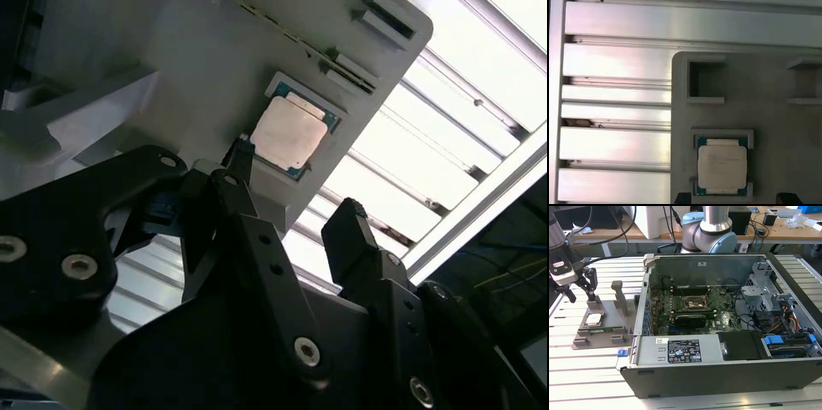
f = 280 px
**Question:** Please report the distance between the lens and the spot at 559,170. Report lengths in centimetres.
**Answer:** 27.6

**Question:** Report the depth value at the cpu seen at 721,165. Report lengths in centimetres.
**Answer:** 24.1

**Question:** Is the spot at 709,29 at less than 60 centimetres from the camera? Yes or no?
**Answer:** yes

**Question:** Tell me if the spot at 565,107 is nearer to the camera than 39 centimetres. Yes or no?
**Answer:** yes

**Question:** Along the viewing direction, how far away is the spot at 795,150 (centimetres)?
**Answer:** 24.9

**Question:** Tell me the distance from the camera to the spot at 764,105. Report lengths in centimetres.
**Answer:** 25.1

